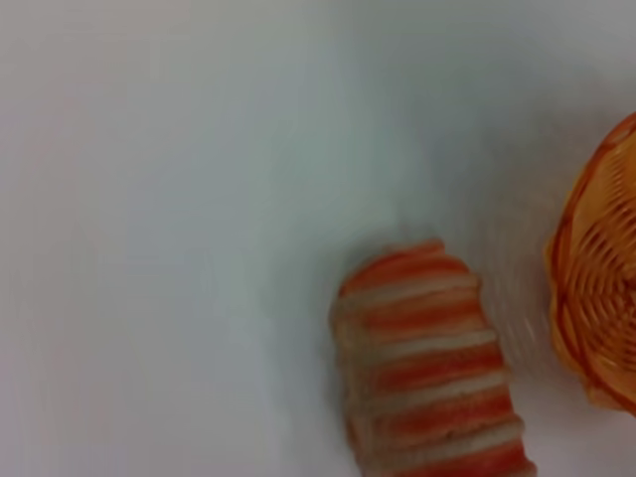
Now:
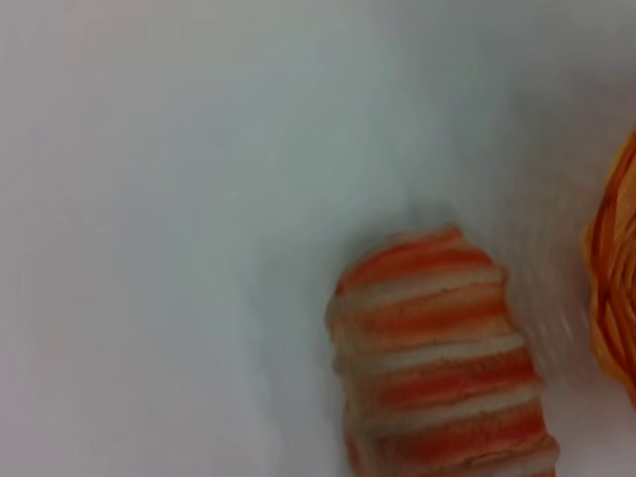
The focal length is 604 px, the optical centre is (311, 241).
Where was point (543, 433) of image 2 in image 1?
[510, 412]
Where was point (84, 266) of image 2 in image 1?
[120, 269]
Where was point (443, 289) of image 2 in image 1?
[430, 292]
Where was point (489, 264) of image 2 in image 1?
[466, 272]
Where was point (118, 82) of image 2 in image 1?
[148, 110]
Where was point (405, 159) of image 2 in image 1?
[395, 181]
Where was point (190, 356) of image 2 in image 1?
[211, 348]
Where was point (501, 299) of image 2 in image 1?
[477, 301]
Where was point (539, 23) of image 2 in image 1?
[507, 67]
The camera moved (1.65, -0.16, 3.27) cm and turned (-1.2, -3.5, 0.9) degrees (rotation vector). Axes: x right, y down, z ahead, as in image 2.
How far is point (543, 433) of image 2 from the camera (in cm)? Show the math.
Match in image 1: (510, 412)
Lens distortion: small
With the camera's turn undone = (510, 412) rotated by (1.2, 3.5, -0.9) degrees = (553, 399)
Parallax in y = 399 - 433 = -34 px
Pixels from centre = 399 - 241 = 158 px
Depth = (focal length · move down - pixels from centre · move ahead) / parallax = (604 · (-0.16) - 158 · 3.27) / (-34) = (-96.64 - 516.66) / (-34) = -613.3 / (-34) = 18.0 cm
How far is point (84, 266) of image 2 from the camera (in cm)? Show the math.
Match in image 1: (120, 269)
Lens distortion: small
With the camera's turn undone = (120, 269) rotated by (1.2, 3.5, -0.9) degrees = (160, 259)
Parallax in x = 160 - 84 = 76 px
Pixels from centre = 160 - 311 = -151 px
Depth = (focal length · move right - pixels from centre · move ahead) / parallax = (604 · 1.65 - (-151) · 3.27) / 76 = (996.6 - (-493.77)) / 76 = 1490.37 / 76 = 19.6 cm
